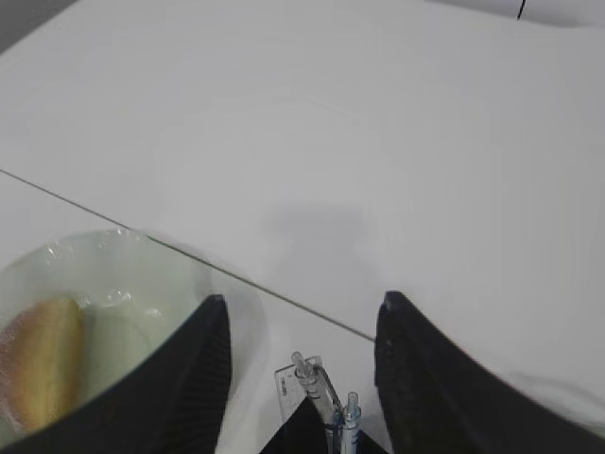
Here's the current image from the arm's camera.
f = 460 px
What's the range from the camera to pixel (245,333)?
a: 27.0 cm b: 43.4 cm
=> b
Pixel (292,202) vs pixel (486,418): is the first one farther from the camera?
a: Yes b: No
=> a
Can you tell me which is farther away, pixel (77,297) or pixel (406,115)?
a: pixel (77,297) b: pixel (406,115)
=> b
